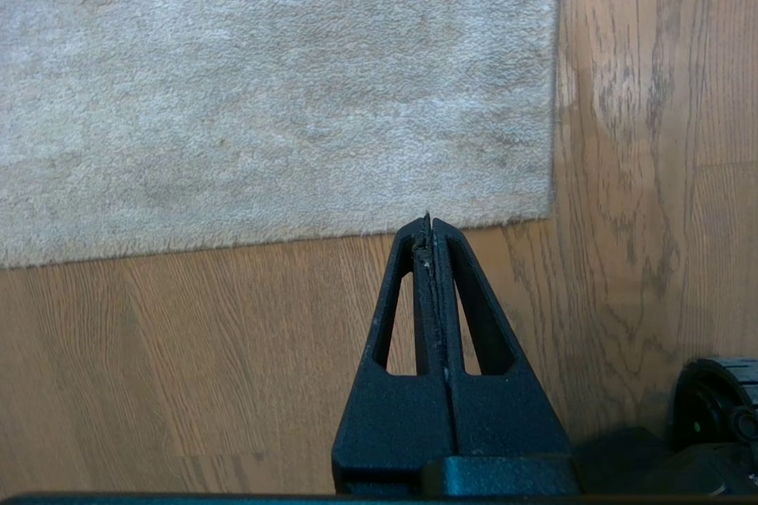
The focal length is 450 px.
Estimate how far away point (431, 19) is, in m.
0.43
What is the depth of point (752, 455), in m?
0.36
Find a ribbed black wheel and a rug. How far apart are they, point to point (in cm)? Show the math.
Ribbed black wheel: at (733, 390), depth ≈ 45.7 cm
Rug: at (165, 125), depth ≈ 47.4 cm
Offset across the image ≈ 65.2 cm
Depth offset = 47.4 - 45.7 = 1.7 cm
Distance = √(offset across the image² + depth offset²) = √(65.2² + 1.7²) = 65.2 cm
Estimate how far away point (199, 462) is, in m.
0.61
